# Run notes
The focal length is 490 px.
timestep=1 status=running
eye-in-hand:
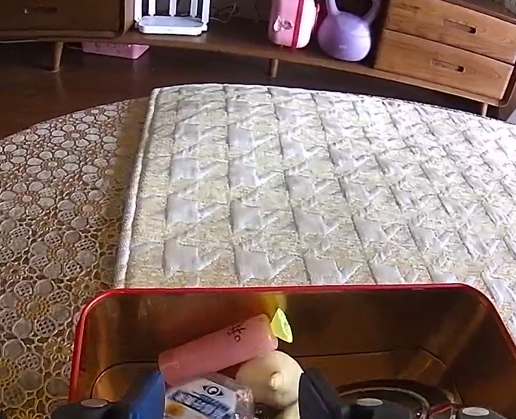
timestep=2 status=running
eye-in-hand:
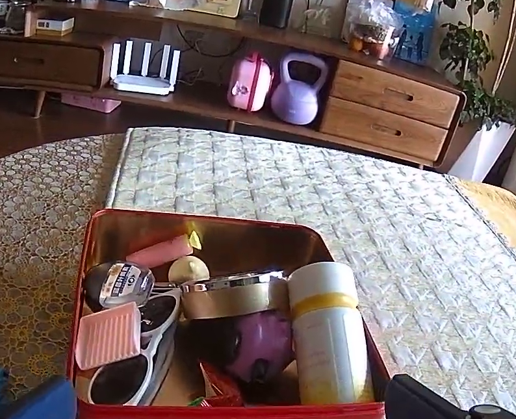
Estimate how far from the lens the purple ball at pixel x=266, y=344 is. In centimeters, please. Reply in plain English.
The purple ball at pixel x=266, y=344 is at a depth of 29.1 centimeters.
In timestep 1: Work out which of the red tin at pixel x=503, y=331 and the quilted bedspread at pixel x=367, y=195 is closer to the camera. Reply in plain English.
Of the red tin at pixel x=503, y=331 and the quilted bedspread at pixel x=367, y=195, nearest the camera position is the red tin.
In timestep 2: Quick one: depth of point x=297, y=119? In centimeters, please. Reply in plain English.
Measured from the camera, point x=297, y=119 is 180.0 centimeters away.
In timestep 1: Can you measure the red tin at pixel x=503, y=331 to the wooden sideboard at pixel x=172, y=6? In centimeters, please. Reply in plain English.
Straight-line distance, the red tin at pixel x=503, y=331 to the wooden sideboard at pixel x=172, y=6: 167.8 centimeters.
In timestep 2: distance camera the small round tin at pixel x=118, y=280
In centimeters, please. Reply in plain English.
The range from the camera to the small round tin at pixel x=118, y=280 is 33.7 centimeters.
